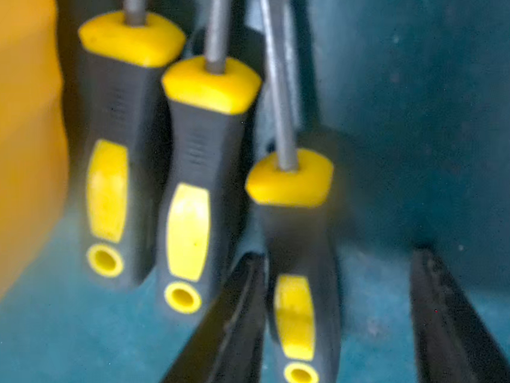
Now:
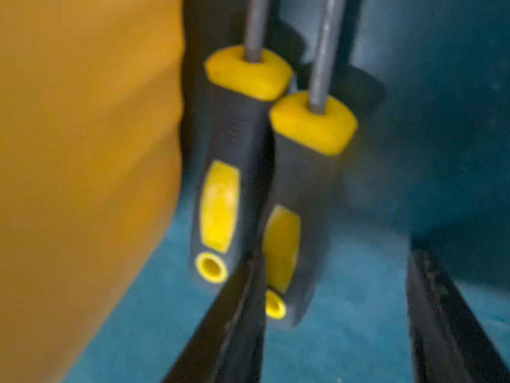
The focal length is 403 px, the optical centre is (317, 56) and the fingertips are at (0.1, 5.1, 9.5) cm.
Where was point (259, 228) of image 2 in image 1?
[161, 213]
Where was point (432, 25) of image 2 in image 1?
out of view
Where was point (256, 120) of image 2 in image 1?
[144, 90]
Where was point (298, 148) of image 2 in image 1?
[197, 112]
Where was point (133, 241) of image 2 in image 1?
[9, 241]
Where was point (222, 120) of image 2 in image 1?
[104, 93]
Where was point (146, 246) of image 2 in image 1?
[31, 243]
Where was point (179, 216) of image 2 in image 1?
[71, 210]
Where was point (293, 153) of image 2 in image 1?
[192, 119]
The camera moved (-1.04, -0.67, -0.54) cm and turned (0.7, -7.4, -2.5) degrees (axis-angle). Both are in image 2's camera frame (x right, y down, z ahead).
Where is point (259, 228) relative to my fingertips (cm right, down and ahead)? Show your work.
Match in image 1: (161, 213)
Lens distortion: small
Corrected for the turn = (161, 213) rotated by (-0.7, 7.4, 2.5) degrees = (211, 207)
Parallax in x = 211 - 259 = -48 px
Pixels from centre = 211 - 317 = -106 px
Depth = (focal length * move right - pixels from centre * move ahead) / parallax = (403 * (-1.04) - (-106) * (-0.54)) / (-48) = (-419.12 - 57.24) / (-48) = -476.36 / (-48) = 9.9 cm
Right of the camera ~ -1.4 cm
Down from the camera ~ 3.9 cm
Offset = (right, down, depth) - fingertips = (-1.4, 3.9, 9.9) - (0.1, 5.1, 9.5) = (-1.5, -1.2, 0.4) cm
Between the fingers? maybe
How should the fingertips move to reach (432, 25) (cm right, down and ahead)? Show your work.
Match in image 1: out of view, so can't triangulate
Depth by eye ~ 8.0 cm
Right of the camera = (x - centre x) * depth / focal length = (432 - 317) * 8.0 / 403 = 2.3 cm
Down from the camera = (y - centre y) * depth / focal length = (25 - 56) * 8.0 / 403 = -0.6 cm
Offset = (right, down, depth) - fingertips = (2.3, -0.6, 8.0) - (0.1, 5.1, 9.5) = (2.2, -5.7, -1.5) cm
Between the fingers? no
